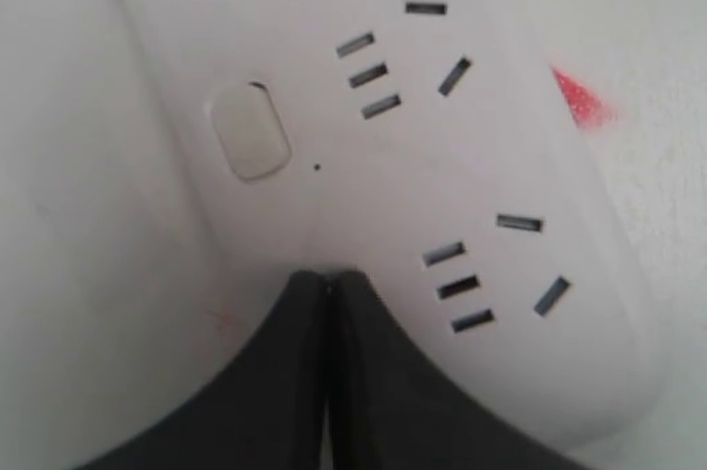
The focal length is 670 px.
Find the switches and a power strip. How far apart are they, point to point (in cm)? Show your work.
Switches: at (250, 131), depth ≈ 13.7 cm
Power strip: at (431, 156), depth ≈ 13.0 cm
Offset in the image plane ≈ 3.6 cm
Depth offset = 13.7 − 13.0 = 0.7 cm
Total distance = √(offset in the image plane² + depth offset²) = √(3.6² + 0.7²) = 3.7 cm
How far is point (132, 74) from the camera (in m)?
0.153
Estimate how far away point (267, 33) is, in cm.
13.7
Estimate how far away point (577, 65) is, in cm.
13.3
